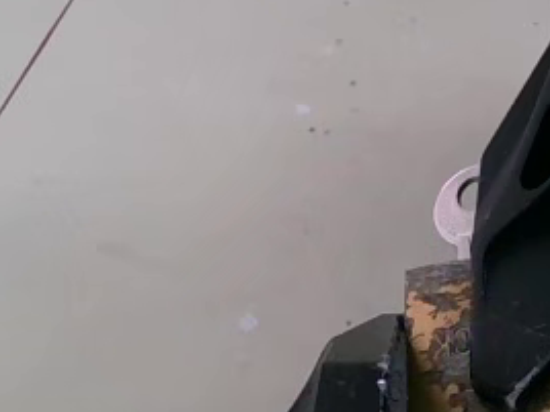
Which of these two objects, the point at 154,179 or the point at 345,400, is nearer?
the point at 345,400

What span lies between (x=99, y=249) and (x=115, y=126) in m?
0.052

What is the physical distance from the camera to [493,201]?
3.76 inches

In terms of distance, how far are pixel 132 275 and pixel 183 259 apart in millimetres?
14

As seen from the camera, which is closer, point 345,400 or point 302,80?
point 345,400

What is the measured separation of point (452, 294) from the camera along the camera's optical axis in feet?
0.310

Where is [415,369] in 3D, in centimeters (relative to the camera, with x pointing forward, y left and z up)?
(9.2, -1.6, -1.9)

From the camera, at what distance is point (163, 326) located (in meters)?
0.216

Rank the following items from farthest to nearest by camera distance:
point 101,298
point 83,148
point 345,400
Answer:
point 83,148, point 101,298, point 345,400

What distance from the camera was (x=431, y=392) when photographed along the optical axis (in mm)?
90

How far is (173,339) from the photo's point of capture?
21.3cm

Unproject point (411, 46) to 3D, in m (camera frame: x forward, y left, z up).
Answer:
(0.292, -0.049, 0.057)

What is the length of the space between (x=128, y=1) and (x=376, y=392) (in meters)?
0.272

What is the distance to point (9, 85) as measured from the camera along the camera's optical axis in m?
0.292

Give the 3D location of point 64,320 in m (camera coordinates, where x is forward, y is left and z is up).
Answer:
(0.220, 0.053, -0.030)

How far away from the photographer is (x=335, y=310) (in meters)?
0.213

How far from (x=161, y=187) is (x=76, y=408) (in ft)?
0.248

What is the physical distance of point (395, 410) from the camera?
0.251 ft

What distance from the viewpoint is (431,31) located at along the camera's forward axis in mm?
297

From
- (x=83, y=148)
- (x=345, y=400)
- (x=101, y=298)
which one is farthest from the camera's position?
(x=83, y=148)

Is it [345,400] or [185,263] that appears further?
[185,263]

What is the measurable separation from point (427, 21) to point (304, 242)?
0.116 meters

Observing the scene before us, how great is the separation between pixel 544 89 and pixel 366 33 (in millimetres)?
205
